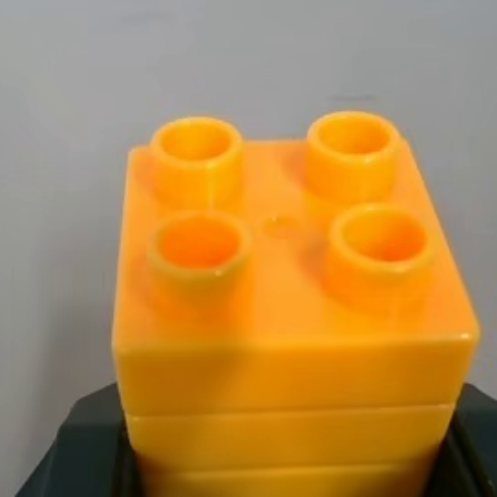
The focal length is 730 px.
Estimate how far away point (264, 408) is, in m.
0.070
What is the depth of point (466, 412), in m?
0.076
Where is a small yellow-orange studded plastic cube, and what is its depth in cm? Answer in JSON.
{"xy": [291, 331], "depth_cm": 6.5}
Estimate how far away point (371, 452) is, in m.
0.075
